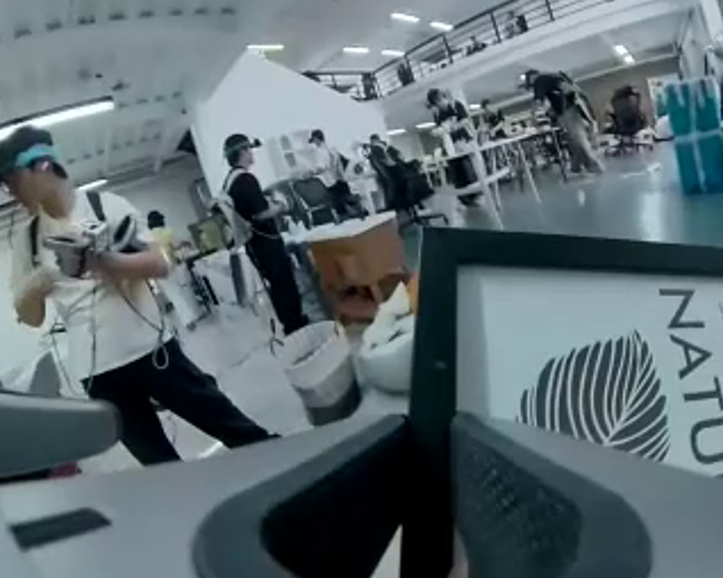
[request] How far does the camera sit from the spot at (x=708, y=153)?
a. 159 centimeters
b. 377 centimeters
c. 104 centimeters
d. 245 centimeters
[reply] a
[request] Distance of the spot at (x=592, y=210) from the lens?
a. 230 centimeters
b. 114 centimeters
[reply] a
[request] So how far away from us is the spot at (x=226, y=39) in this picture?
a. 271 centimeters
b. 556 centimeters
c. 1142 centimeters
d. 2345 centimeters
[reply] a
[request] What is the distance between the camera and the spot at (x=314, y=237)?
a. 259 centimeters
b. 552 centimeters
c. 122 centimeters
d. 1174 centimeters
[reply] a
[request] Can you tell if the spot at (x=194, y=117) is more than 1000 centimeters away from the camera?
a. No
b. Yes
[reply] a
